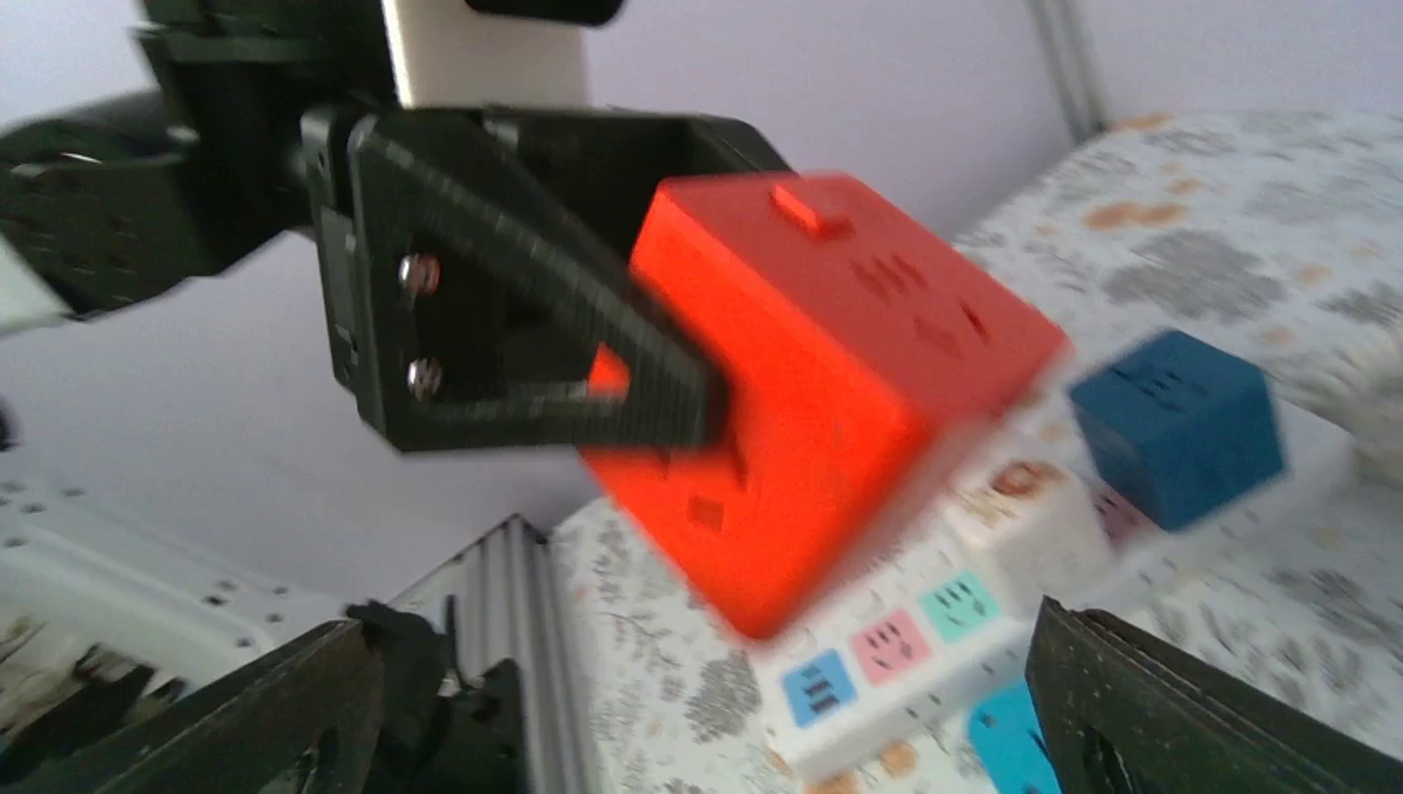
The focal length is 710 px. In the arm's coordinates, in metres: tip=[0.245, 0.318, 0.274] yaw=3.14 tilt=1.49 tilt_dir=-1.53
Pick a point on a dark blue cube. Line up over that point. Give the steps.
Dark blue cube: pixel (1178, 424)
Spot straight below the gripper: below the picture
Error right in the picture ~ 0.128 m
Error up in the picture ~ 0.188 m
Picture right, in the arm's axes = (cos(yaw), sin(yaw)) = (cos(3.14), sin(3.14)) = (-1.000, 0.002)
Picture up, in the arm's axes = (-sin(yaw), cos(yaw)) = (-0.002, -1.000)
Move = error right * picture right + error up * picture up = 0.128 * (-1.000, 0.002) + 0.188 * (-0.002, -1.000) = (-0.128, -0.188) m
Goal = tip + move = (0.245, 0.318) + (-0.128, -0.188) = (0.117, 0.130) m
Distance to move = sqrt((-0.128)**2 + (-0.188)**2) = 0.227 m
Lined up before moving (within 0.02 m)? 0.227 >= 0.02, so no
